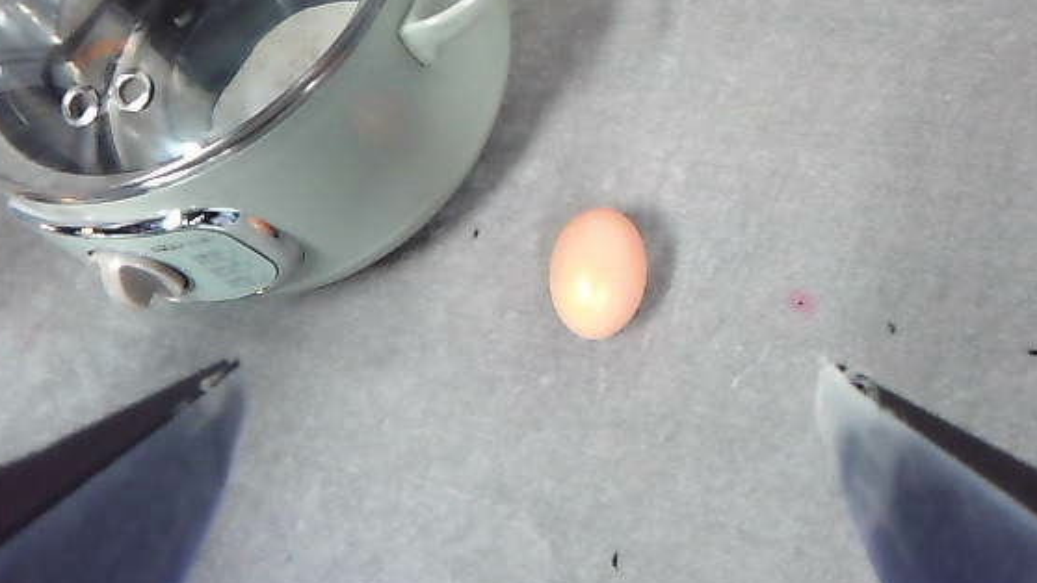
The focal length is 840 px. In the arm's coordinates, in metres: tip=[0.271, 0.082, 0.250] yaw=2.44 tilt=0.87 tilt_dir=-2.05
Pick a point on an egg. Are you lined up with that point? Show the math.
Egg: at (597, 272)
Spot straight below the gripper: (694, 543)
Offset right in the picture ≈ -0.029 m
Offset up in the picture ≈ 0.102 m
Picture right, in the arm's axes = (cos(yaw), sin(yaw)) = (cos(2.44), sin(2.44)) = (-0.764, 0.645)
Picture up, in the arm's axes = (-sin(yaw), cos(yaw)) = (-0.645, -0.764)
Move = offset right · picture right + offset up · picture up = -0.029 · (-0.764, 0.645) + 0.102 · (-0.645, -0.764) = (-0.044, -0.097) m
New position = tip + move = (0.271, 0.082) + (-0.044, -0.097) = (0.227, -0.015) m
Distance to move = √((-0.044)² + (-0.097)²) = 0.107 m
Lined up (within 0.02 m)? 0.107 ≥ 0.02, so no
